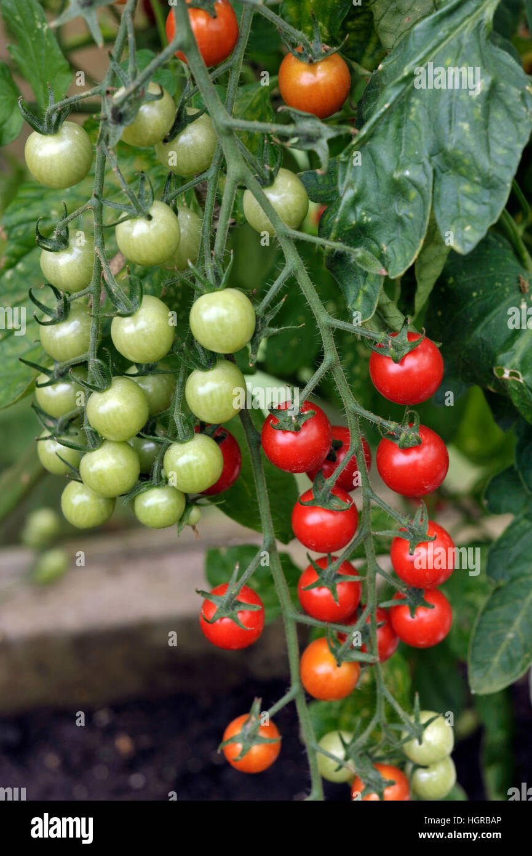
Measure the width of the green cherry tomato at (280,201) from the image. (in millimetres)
24 millimetres

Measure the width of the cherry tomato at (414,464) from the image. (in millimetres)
27 millimetres

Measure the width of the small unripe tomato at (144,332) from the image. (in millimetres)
24 millimetres

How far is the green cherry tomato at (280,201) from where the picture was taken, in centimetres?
42.0 centimetres

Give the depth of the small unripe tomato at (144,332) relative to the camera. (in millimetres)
411 millimetres

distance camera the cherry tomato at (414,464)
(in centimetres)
44.3 centimetres

